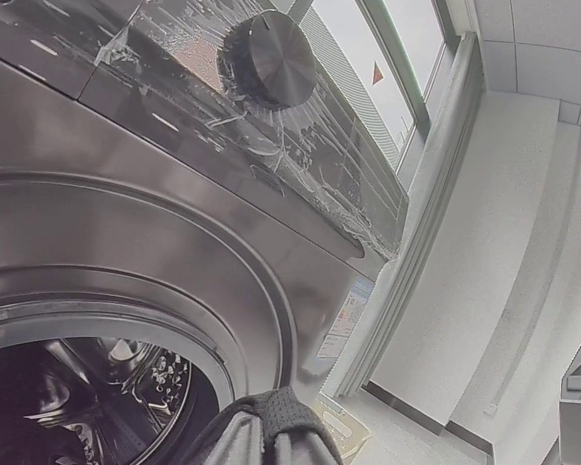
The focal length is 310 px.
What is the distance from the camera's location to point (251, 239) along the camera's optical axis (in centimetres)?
21.1

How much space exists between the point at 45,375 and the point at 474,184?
267.6 centimetres

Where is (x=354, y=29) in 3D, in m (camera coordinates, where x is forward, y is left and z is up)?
(1.355, -0.324, 0.975)

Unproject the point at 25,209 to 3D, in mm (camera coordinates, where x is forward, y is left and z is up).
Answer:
(111, 118, 11)

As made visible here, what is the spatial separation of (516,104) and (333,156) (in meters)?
2.90

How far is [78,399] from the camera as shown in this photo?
43.4 cm

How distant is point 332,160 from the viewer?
24.2 cm

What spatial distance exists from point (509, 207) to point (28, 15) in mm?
2643

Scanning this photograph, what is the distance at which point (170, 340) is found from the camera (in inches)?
7.45

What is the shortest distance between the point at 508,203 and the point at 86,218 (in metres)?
2.62

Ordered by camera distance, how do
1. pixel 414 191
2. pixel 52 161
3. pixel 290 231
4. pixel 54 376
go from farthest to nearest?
pixel 414 191 → pixel 54 376 → pixel 290 231 → pixel 52 161

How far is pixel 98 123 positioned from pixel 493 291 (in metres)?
2.46

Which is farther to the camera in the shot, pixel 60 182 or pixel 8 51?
pixel 60 182

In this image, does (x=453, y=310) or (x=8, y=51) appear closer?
(x=8, y=51)

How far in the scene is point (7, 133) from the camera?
0.308 ft

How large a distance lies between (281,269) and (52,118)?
18.3 centimetres

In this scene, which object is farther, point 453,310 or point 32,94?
point 453,310

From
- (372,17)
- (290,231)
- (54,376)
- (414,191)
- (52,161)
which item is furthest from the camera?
(414,191)

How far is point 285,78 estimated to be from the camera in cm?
17.2

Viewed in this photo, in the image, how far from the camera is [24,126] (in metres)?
0.10

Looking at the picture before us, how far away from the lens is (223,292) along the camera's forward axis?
220 mm

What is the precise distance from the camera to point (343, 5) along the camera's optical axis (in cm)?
124.3

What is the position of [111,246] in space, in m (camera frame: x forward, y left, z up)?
(0.151, 0.095, -0.007)
